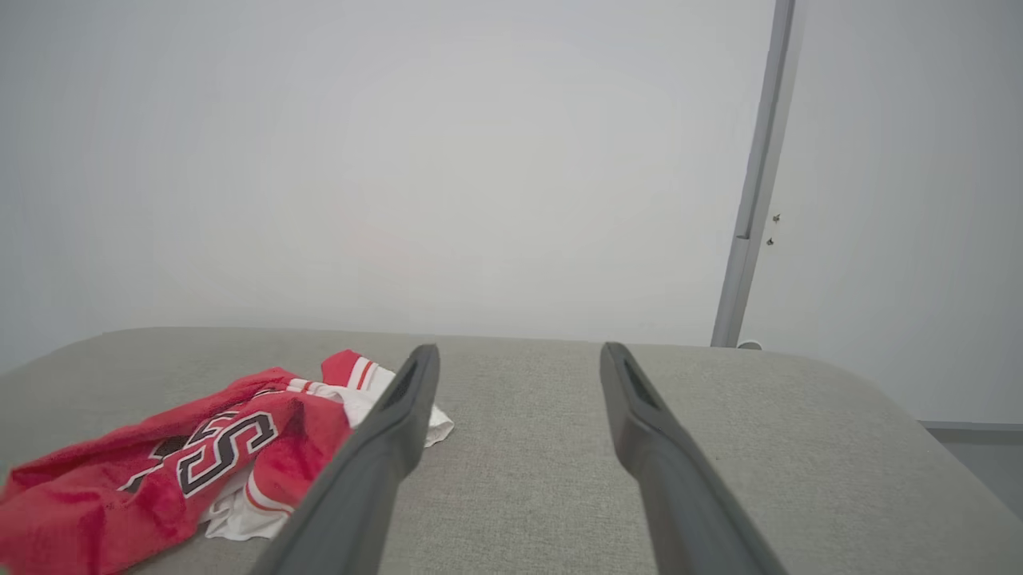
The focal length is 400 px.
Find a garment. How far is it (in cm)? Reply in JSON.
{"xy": [221, 460], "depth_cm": 24.1}
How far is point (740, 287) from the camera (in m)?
0.668
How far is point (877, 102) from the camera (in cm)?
55.7
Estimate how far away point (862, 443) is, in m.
0.336
